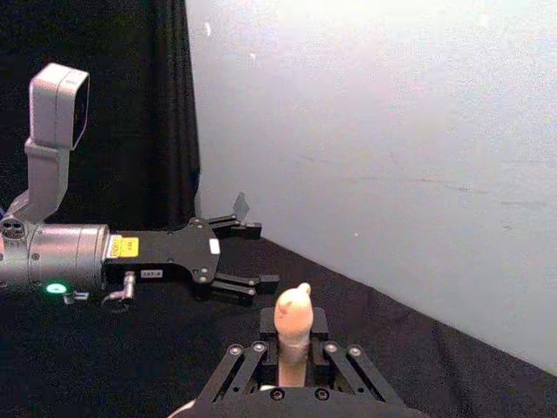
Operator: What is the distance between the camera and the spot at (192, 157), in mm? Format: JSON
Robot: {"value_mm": 926}
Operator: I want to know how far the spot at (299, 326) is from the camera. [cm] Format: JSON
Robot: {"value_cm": 13.6}
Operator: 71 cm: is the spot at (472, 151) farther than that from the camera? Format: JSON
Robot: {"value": false}
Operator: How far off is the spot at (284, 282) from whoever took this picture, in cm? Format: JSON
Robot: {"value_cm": 54.6}
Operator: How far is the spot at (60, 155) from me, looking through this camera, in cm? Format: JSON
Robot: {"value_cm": 22.4}
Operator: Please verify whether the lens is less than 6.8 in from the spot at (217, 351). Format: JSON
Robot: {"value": false}
